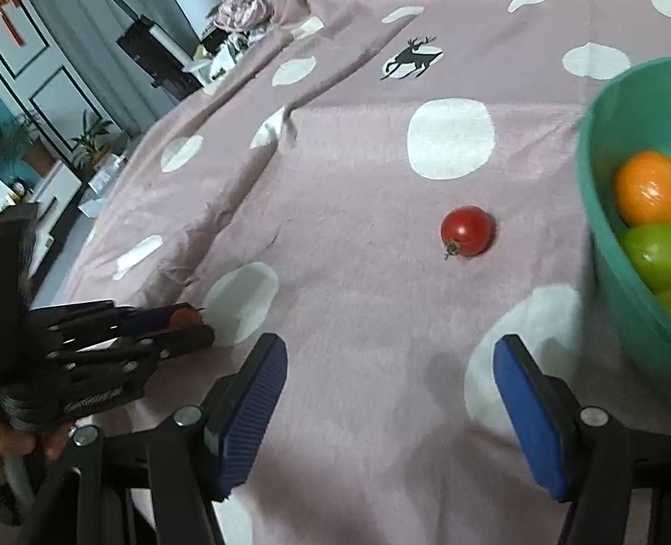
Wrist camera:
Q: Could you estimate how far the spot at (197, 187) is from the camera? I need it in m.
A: 0.402 m
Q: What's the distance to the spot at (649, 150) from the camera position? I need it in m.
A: 0.140 m
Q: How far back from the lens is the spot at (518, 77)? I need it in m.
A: 0.276 m
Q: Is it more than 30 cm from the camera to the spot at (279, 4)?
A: yep
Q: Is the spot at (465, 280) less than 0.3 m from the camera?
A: yep
